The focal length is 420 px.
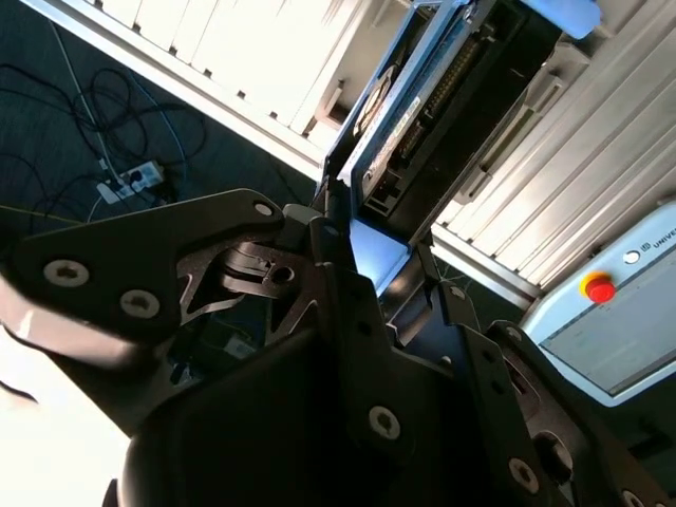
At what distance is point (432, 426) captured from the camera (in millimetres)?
78

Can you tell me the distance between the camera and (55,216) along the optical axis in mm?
1449

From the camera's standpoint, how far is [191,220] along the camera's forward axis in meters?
0.093

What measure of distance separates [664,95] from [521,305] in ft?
0.936

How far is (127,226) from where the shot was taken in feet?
0.270

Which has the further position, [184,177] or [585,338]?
[184,177]

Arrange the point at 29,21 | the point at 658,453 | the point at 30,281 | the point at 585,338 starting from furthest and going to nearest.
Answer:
the point at 658,453, the point at 29,21, the point at 585,338, the point at 30,281

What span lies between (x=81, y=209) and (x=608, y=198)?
1533mm

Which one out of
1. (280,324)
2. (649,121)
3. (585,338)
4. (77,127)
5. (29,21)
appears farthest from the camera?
(77,127)

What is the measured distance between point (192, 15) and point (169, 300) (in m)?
0.430

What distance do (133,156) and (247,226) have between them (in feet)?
4.649

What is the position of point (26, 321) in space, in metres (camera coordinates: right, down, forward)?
(-0.047, 0.011, 0.062)

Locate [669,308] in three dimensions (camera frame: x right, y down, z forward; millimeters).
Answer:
(418, 72, 519)

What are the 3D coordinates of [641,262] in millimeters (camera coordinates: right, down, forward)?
(356, 13, 482)

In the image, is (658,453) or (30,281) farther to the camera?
(658,453)

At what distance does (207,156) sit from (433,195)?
130.4 centimetres

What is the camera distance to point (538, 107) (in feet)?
1.348

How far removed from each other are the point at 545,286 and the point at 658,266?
12.3 cm

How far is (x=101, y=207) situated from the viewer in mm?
1431

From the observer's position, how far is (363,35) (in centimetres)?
40.6

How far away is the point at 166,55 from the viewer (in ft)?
1.403

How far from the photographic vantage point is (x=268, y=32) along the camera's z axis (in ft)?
1.356

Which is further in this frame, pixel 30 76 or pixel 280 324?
pixel 30 76
